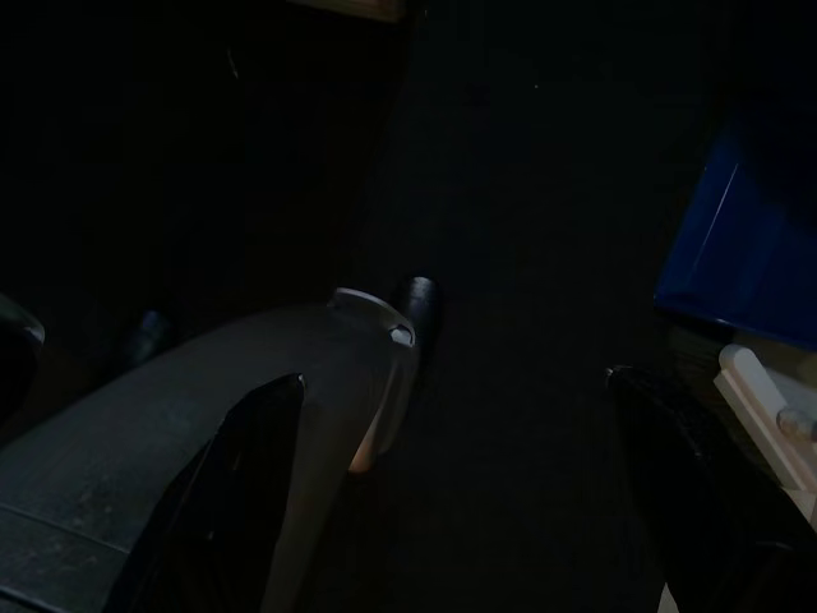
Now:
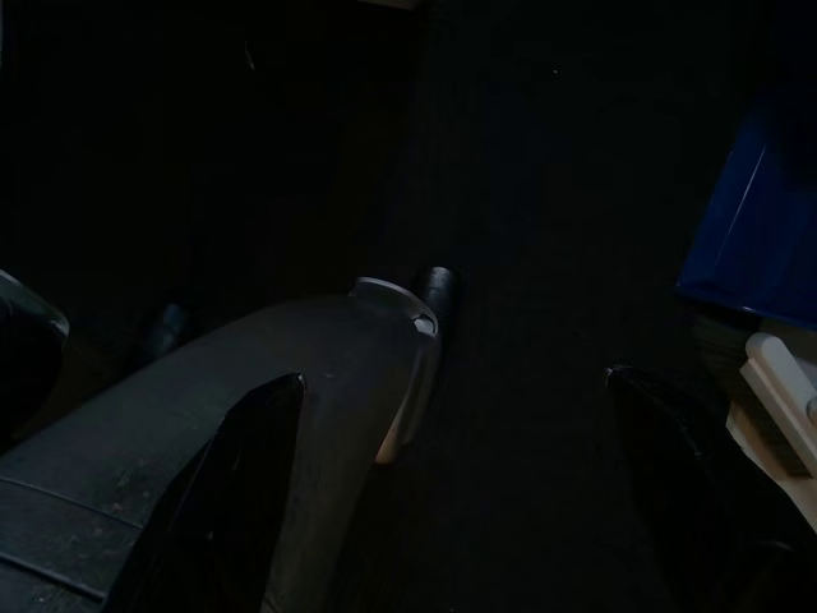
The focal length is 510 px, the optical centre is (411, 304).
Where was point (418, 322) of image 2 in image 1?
[395, 332]
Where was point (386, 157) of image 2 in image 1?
[367, 167]
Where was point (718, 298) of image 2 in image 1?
[693, 309]
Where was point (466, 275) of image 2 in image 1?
[445, 285]
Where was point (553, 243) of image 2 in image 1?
[533, 254]
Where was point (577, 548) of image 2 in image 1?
[556, 557]
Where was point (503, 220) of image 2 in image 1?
[484, 230]
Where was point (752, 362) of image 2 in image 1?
[725, 372]
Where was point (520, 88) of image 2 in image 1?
[501, 101]
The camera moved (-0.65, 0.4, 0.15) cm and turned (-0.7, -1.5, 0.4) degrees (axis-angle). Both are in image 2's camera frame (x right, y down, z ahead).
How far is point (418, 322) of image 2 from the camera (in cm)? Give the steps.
Match in image 1: (395, 332)
Lens distortion: small
Without the rotation = (395, 332) rotated by (0.7, 1.5, -0.4) degrees = (409, 326)
Shift in x = 409 - 418 = -9 px, too small to triangulate
Depth by eye: about 32.7 cm
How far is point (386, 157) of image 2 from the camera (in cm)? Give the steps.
Match in image 1: (367, 167)
Lens distortion: small
Without the rotation = (367, 167) rotated by (0.7, 1.5, -0.4) degrees = (379, 161)
Shift in x = 379 - 386 = -7 px, too small to triangulate
Depth by eye: about 57.2 cm
